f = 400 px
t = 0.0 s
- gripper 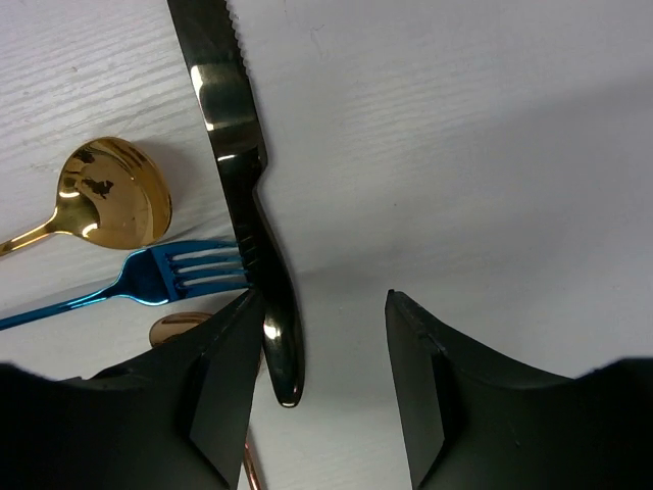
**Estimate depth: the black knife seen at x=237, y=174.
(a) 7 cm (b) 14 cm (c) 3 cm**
b

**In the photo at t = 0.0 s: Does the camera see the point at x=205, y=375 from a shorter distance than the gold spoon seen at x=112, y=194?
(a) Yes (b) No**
a

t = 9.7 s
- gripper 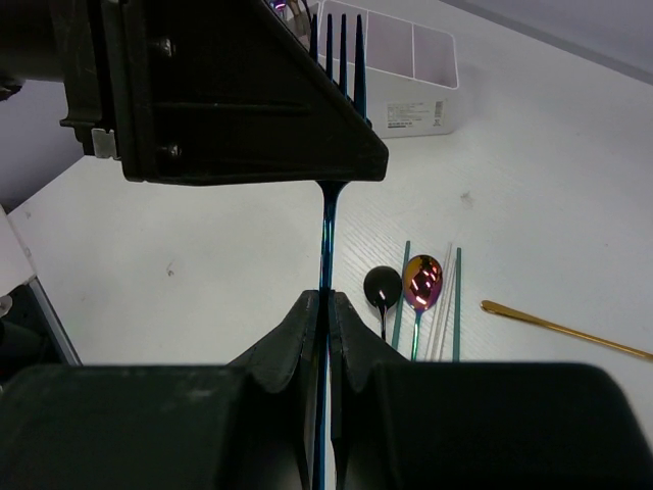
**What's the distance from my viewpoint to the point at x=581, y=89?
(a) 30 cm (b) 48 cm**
b

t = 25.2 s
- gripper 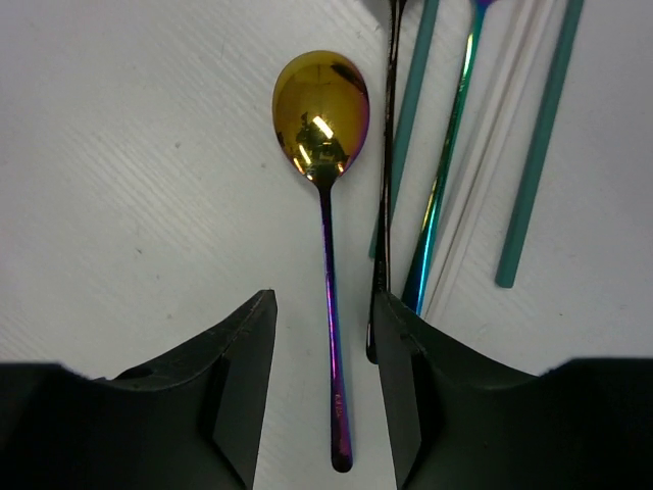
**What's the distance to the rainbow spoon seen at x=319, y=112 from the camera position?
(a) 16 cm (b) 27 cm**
a

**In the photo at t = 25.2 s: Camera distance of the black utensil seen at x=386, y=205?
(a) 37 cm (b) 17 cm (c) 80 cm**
b

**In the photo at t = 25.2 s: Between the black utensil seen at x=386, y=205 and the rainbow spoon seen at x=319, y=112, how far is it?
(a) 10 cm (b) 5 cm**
b

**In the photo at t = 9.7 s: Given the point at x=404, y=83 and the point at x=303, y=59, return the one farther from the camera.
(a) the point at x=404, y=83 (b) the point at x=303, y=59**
a

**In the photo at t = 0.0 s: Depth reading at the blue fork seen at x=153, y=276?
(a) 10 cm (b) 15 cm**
b

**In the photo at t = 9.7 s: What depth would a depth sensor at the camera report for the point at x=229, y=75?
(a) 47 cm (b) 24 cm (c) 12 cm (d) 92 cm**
c

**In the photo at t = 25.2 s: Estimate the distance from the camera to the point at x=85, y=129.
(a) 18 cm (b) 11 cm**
a

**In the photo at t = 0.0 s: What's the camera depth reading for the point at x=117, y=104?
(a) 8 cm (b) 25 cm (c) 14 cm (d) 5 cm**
c

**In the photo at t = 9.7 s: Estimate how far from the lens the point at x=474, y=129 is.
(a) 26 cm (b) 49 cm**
b

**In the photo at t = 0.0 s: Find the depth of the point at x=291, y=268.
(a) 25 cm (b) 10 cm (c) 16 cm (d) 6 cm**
c

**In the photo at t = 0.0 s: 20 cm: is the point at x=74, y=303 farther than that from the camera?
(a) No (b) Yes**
a

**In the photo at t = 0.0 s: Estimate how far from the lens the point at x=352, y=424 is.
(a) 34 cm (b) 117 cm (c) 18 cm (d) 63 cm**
c

